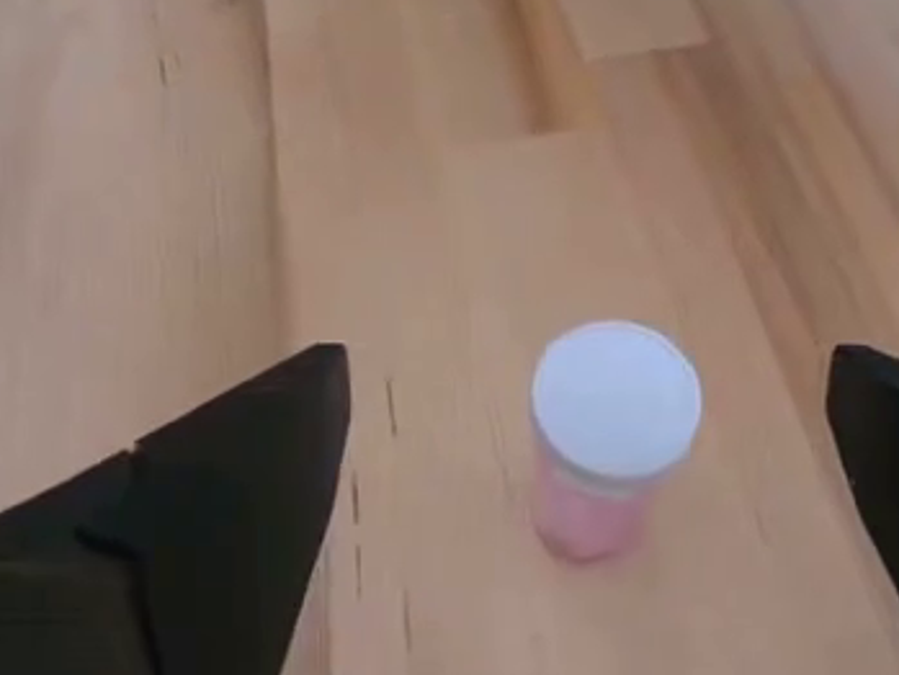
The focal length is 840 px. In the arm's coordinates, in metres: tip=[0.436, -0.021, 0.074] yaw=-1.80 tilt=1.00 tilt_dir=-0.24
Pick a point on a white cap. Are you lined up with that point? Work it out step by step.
White cap: at (609, 439)
Where the gripper would land, going straight down: (588, 431)
Gap right in the image ≈ 0.002 m
Gap up in the image ≈ -0.001 m
Image right, in the arm's axes = (cos(yaw), sin(yaw)) = (cos(-1.80), sin(-1.80)) = (-0.227, -0.974)
Image up, in the arm's axes = (-sin(yaw), cos(yaw)) = (0.974, -0.227)
Move = gap right × image right + gap up × image up = 0.002 × (-0.227, -0.974) + (-0.001) × (0.974, -0.227) = (-0.001, -0.002) m
Target = tip + move = (0.436, -0.021) + (-0.001, -0.002) = (0.435, -0.023) m
Length of the move = √((-0.001)² + (-0.002)²) = 0.002 m
Lined up (within 0.02 m)? 0.002 < 0.02, so yes
